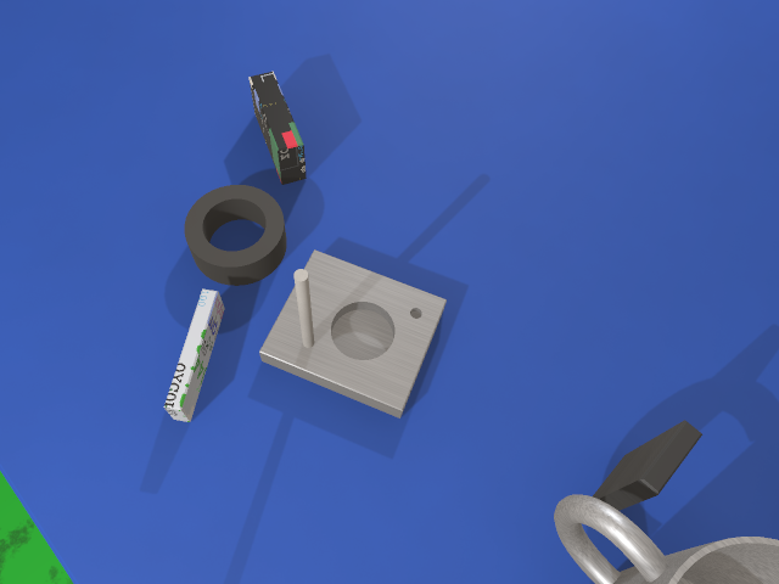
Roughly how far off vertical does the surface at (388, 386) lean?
90 deg
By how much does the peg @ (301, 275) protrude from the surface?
2.6 inches
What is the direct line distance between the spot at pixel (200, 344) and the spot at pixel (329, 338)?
2.3 inches
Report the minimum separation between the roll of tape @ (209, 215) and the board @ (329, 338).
0.6 inches
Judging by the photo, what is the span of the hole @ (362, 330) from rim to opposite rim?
1.2 inches
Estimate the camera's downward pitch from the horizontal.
62 deg
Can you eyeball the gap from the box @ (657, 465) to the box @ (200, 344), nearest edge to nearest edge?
7.1 inches
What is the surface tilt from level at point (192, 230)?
0 deg
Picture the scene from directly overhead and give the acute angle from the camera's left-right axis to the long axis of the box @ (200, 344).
82 deg
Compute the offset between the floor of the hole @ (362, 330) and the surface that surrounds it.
0.3 inches
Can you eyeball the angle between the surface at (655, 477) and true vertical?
89 deg
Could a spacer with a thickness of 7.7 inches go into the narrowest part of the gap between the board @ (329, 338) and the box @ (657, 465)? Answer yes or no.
No
